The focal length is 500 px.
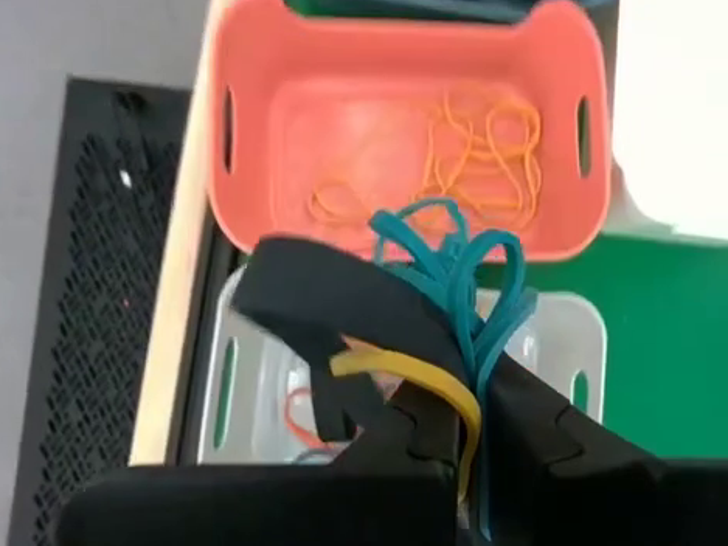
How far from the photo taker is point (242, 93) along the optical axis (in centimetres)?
29.0

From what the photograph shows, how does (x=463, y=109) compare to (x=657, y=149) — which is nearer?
(x=657, y=149)

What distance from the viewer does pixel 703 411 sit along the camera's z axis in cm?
31.9

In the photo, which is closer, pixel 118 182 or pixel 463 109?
pixel 463 109

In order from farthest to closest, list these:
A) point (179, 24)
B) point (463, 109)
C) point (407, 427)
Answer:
point (179, 24), point (463, 109), point (407, 427)

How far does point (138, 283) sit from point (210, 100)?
40.4cm

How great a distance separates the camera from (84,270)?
1.998 ft

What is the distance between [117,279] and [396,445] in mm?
618

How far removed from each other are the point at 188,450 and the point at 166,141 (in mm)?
422

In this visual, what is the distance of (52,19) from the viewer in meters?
1.217

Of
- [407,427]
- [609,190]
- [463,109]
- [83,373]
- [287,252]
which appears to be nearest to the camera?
[407,427]

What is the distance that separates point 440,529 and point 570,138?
30.1 centimetres

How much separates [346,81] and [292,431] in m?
0.230

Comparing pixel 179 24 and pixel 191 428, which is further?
pixel 179 24

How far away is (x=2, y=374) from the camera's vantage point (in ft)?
3.831

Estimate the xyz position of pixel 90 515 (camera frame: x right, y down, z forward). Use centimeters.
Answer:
(-2.0, 1.8, 3.8)

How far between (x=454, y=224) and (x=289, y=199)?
0.108 metres

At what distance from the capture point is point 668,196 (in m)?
0.256

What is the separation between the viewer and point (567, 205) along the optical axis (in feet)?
0.968

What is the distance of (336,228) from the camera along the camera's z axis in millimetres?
331

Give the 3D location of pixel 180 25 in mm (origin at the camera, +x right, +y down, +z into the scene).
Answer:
(-424, -579, 1221)

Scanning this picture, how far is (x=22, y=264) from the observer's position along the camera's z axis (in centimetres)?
118.6

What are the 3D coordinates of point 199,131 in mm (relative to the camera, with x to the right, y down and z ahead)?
(-103, -90, 329)
